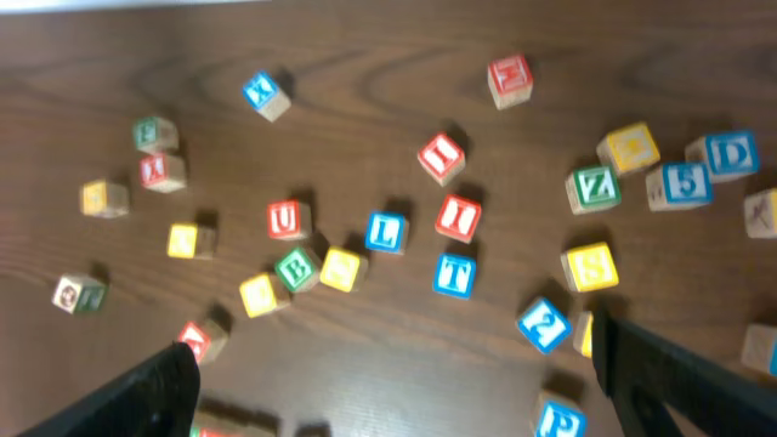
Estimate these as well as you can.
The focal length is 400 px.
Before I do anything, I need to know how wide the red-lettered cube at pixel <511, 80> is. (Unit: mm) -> I'd say 34 millimeters.
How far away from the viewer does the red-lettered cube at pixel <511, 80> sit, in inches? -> I'd estimate 13.0 inches.
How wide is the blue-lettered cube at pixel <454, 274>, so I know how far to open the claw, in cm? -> Close to 3.0 centimeters.
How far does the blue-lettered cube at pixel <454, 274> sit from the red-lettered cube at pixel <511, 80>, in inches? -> 6.7 inches
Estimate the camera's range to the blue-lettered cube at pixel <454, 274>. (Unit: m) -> Estimated at 0.319 meters.
